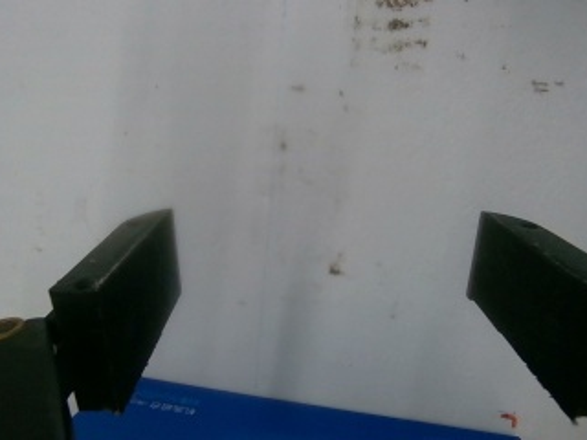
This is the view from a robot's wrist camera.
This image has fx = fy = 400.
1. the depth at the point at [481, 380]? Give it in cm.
Maybe 23.2 cm.
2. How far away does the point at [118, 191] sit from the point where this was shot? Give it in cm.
That's 23.2 cm.
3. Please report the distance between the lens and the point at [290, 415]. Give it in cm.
Its depth is about 23.0 cm.
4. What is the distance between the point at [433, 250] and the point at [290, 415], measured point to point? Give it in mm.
Approximately 125 mm.
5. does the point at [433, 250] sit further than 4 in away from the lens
yes
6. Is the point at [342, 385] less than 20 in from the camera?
yes
